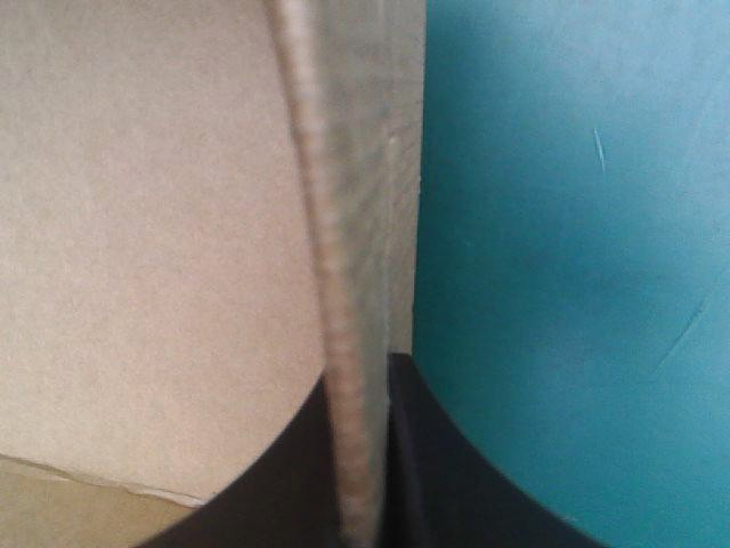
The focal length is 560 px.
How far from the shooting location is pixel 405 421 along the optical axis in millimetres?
90

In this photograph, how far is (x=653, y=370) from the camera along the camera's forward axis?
17.6cm

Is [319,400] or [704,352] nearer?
[319,400]

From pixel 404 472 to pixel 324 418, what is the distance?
18 mm

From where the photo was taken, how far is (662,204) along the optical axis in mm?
165

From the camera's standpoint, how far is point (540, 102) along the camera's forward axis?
0.561ft

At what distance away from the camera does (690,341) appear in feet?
0.56

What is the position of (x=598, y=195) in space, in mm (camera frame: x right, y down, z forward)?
(71, -16, 171)

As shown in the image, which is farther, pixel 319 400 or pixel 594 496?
pixel 594 496

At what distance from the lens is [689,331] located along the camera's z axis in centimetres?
16.9

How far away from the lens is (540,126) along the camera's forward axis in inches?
6.80

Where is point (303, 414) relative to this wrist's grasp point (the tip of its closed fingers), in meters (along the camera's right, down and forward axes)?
(-0.011, -0.005, -0.031)

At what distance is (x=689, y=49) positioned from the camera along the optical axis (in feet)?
0.50

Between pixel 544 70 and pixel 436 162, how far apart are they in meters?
0.04

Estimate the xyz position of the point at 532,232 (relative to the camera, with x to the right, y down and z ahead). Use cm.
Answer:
(5.4, -0.5, 18.1)

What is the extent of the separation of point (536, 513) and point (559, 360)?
12.7 centimetres

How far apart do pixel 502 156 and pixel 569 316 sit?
2.19 inches

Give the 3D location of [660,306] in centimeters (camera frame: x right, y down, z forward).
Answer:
(8.9, 1.8, 17.1)

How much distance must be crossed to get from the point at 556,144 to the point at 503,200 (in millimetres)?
23

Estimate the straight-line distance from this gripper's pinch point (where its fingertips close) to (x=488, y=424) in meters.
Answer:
0.09

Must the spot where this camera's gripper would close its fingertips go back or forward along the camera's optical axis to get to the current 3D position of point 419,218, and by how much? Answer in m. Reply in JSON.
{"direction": "forward", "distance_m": 0.072}

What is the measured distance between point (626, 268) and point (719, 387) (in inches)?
1.73

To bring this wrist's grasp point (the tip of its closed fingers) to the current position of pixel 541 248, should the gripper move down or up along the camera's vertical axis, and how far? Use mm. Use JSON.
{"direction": "up", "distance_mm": 32}

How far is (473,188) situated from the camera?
0.607 feet
